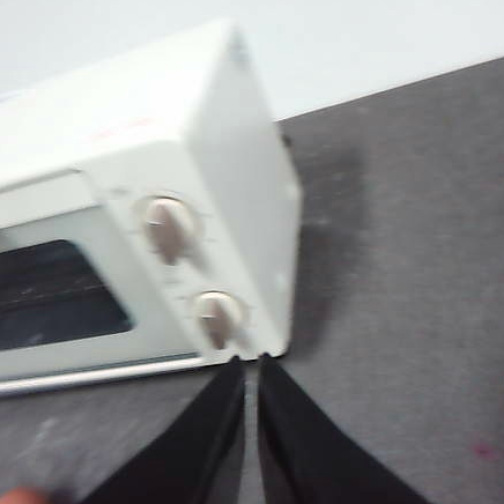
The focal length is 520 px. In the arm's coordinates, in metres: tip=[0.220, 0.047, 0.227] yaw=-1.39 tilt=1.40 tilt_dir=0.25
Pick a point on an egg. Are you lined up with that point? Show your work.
Egg: pixel (19, 503)
Spot straight below the gripper: below the picture
Error right in the picture ≈ -0.218 m
Error up in the picture ≈ 0.106 m
Picture right, in the arm's axes = (cos(yaw), sin(yaw)) = (cos(-1.39), sin(-1.39)) = (0.180, -0.984)
Picture up, in the arm's axes = (-sin(yaw), cos(yaw)) = (0.984, 0.180)
Move = error right * picture right + error up * picture up = -0.218 * (0.180, -0.984) + 0.106 * (0.984, 0.180) = (0.065, 0.234) m
Goal = tip + move = (0.220, 0.047) + (0.065, 0.234) = (0.285, 0.281) m
Length of the move = sqrt(0.065^2 + 0.234^2) = 0.243 m
Lined up (within 0.02 m)? 0.243 >= 0.02, so no
